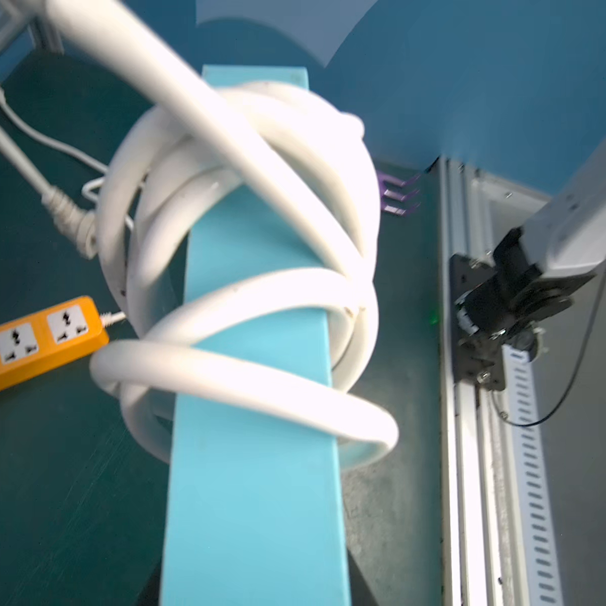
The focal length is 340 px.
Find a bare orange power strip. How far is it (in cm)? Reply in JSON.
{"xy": [1, 356], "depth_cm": 32.2}
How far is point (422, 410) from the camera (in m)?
0.417
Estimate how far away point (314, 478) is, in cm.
6.3
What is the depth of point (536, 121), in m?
0.528
